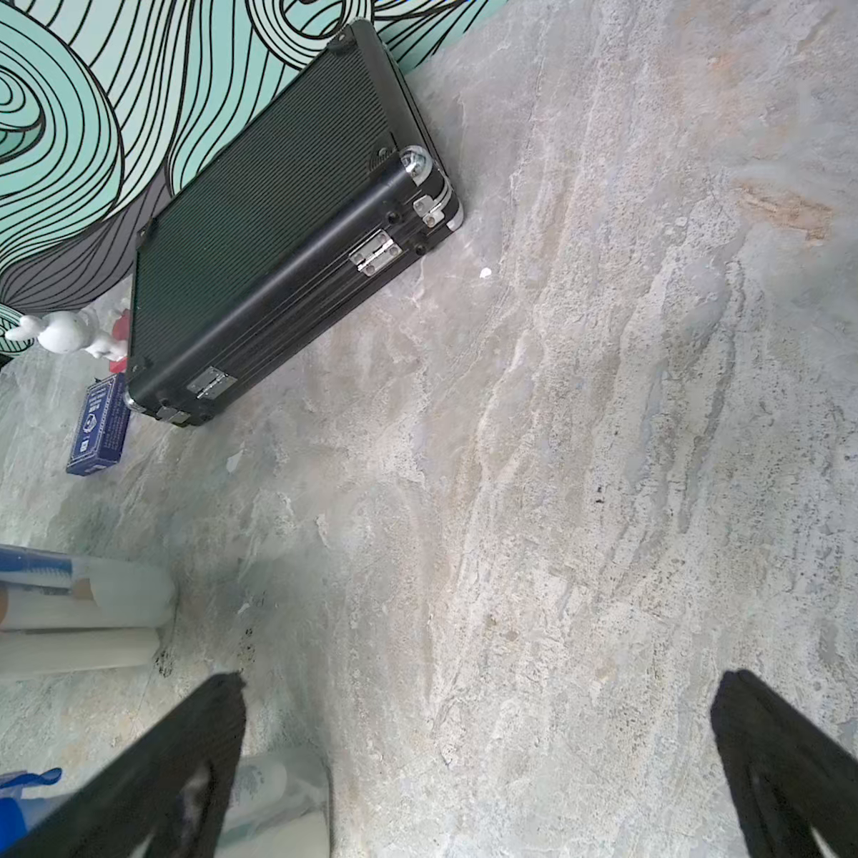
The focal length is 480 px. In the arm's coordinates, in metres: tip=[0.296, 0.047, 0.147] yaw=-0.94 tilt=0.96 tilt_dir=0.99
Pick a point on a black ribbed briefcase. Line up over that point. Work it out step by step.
Black ribbed briefcase: pixel (324, 201)
Where the gripper would land: (621, 673)
Gap right in the picture: about -0.156 m
Gap up in the picture: about 0.274 m
Picture right, in the arm's axes = (cos(yaw), sin(yaw)) = (cos(-0.94), sin(-0.94)) = (0.590, -0.808)
Picture up, in the arm's axes = (-sin(yaw), cos(yaw)) = (0.808, 0.590)
Move = gap right * picture right + gap up * picture up = -0.156 * (0.590, -0.808) + 0.274 * (0.808, 0.590) = (0.129, 0.288) m
Goal = tip + move = (0.296, 0.047) + (0.129, 0.288) = (0.425, 0.335) m
Length of the move = sqrt(0.129^2 + 0.288^2) = 0.316 m
Lined up before the move (within 0.02 m)? 0.316 >= 0.02, so no
